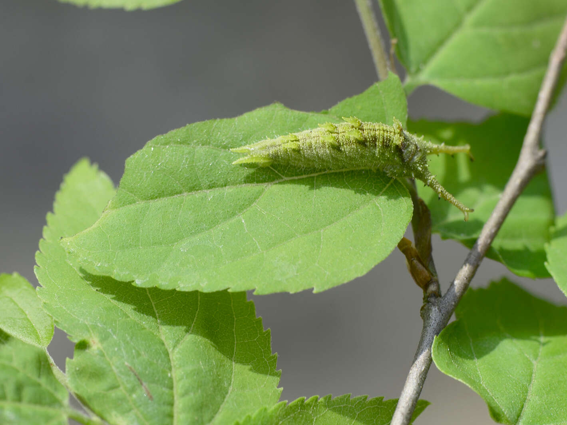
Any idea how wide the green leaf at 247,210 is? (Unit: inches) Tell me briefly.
It's about 0.9 inches across.

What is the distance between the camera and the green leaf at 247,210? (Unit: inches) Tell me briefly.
It's about 3.5 inches away.

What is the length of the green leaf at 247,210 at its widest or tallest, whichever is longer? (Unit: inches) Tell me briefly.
Roughly 1.7 inches.

